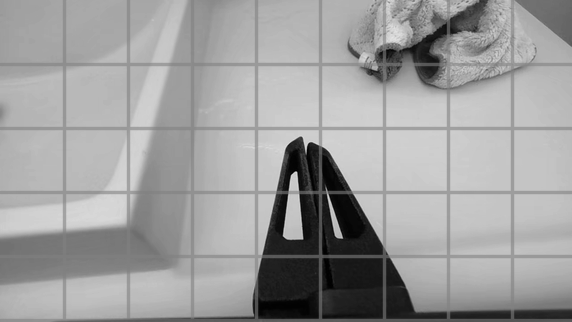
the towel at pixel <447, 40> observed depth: 25 centimetres
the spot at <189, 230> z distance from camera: 21 centimetres
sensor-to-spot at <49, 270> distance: 18 centimetres
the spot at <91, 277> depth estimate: 19 centimetres
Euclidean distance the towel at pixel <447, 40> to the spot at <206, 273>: 27 centimetres
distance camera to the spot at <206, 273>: 19 centimetres
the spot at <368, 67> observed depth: 27 centimetres
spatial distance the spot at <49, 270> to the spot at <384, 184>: 23 centimetres
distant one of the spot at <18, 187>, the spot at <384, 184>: the spot at <18, 187>
